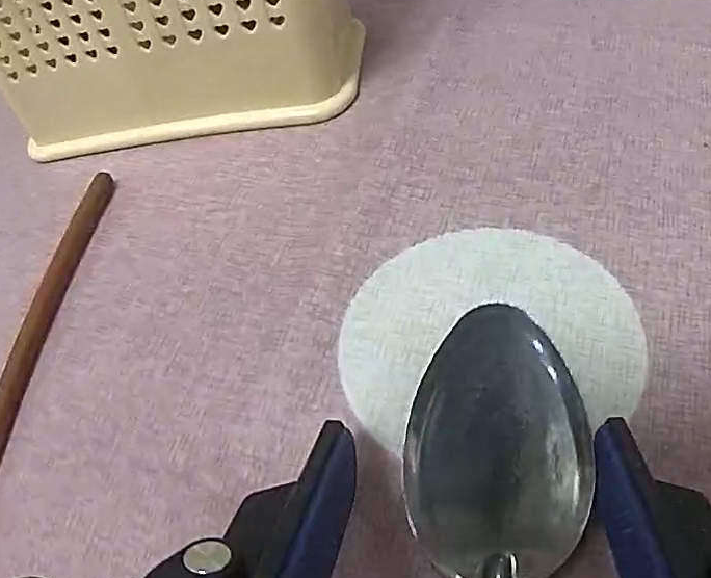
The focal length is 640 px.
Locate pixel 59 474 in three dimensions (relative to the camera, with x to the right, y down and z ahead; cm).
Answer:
(-7.6, 4.6, 14.4)

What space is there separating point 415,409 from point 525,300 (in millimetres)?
44

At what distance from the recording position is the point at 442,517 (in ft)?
0.366

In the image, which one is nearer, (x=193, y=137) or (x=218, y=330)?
(x=218, y=330)

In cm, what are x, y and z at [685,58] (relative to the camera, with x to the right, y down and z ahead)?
(11.4, -8.3, 19.4)

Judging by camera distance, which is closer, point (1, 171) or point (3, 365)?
point (3, 365)

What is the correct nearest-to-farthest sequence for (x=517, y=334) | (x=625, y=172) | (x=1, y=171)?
(x=517, y=334) → (x=625, y=172) → (x=1, y=171)

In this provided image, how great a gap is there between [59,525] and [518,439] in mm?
109

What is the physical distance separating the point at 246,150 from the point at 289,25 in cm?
4.3

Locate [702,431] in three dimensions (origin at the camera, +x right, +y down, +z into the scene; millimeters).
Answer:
(72, 31, 119)

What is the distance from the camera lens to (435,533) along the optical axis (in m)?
0.111

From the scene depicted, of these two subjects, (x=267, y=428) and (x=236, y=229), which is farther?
(x=236, y=229)

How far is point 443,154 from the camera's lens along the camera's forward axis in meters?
0.183

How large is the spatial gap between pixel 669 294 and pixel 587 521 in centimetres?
6.0

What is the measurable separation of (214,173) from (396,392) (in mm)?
99

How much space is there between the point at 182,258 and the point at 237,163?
39 millimetres

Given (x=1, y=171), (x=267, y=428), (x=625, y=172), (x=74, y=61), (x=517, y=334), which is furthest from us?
(x=1, y=171)

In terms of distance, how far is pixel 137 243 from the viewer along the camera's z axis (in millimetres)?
185

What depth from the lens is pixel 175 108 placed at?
8.08 inches

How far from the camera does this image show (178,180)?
7.87 inches

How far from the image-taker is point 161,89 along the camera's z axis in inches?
7.82

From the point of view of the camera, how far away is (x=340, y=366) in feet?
0.483

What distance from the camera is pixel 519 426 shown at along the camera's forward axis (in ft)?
0.371
